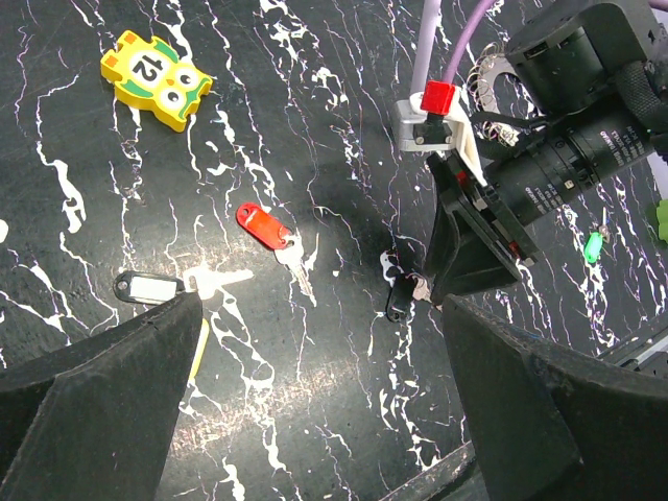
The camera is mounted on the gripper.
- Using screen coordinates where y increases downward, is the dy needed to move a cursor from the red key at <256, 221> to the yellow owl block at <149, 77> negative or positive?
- Negative.
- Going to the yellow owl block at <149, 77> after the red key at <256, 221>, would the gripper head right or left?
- Left.
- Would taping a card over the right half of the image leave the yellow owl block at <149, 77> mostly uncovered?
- Yes.
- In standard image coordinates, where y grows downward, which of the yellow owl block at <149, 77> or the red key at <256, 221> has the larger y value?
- The red key.
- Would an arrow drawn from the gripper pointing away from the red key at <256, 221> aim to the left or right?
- Right.
